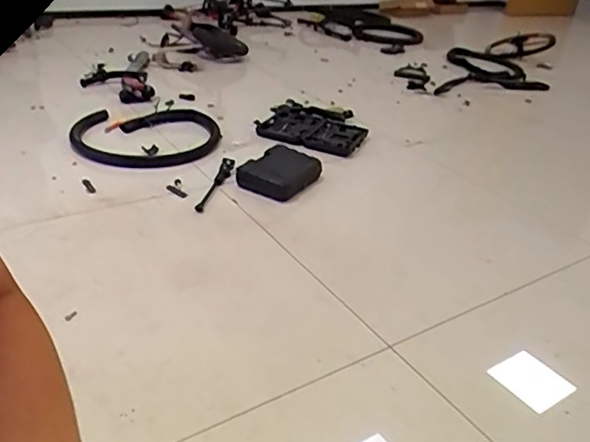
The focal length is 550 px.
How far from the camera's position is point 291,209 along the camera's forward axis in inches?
60.86

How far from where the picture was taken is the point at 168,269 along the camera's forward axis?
1300 millimetres

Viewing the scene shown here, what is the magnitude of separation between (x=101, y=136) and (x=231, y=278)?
784 millimetres

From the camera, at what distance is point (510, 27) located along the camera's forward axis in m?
2.246

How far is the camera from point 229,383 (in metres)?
1.026

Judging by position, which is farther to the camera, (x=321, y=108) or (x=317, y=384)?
(x=321, y=108)

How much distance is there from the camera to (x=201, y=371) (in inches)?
41.44

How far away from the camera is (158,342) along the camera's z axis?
3.650 feet

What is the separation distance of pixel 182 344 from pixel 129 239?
36.8cm

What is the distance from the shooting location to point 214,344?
1.106m

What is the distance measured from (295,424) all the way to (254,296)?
0.351m

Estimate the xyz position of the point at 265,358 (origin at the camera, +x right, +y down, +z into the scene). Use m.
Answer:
(-0.057, 0.268, 1.077)

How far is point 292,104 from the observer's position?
2.067 meters

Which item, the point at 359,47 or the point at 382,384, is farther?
the point at 359,47

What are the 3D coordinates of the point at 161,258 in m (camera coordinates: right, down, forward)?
(-0.319, 0.090, 1.325)

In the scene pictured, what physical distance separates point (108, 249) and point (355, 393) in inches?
26.76

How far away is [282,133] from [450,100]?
76.2 cm

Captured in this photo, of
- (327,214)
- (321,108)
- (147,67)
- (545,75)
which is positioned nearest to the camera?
(327,214)

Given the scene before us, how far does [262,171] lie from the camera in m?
1.597

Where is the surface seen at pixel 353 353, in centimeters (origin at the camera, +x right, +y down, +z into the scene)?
(11.7, 26.3, 109.7)

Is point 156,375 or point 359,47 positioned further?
point 359,47

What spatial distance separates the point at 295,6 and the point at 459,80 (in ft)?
2.876

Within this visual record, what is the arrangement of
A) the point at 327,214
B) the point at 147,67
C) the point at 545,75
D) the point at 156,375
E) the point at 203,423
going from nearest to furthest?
the point at 203,423
the point at 156,375
the point at 327,214
the point at 147,67
the point at 545,75
